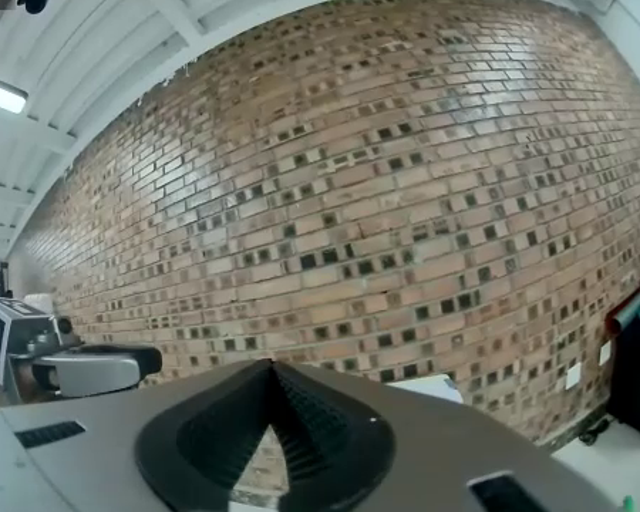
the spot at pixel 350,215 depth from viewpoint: 0.72 meters
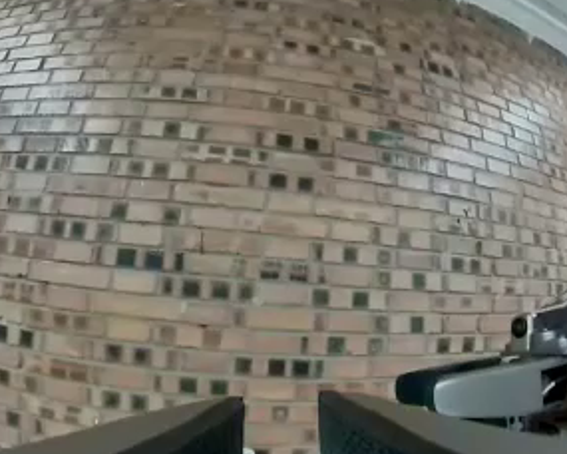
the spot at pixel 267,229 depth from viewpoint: 0.78 meters
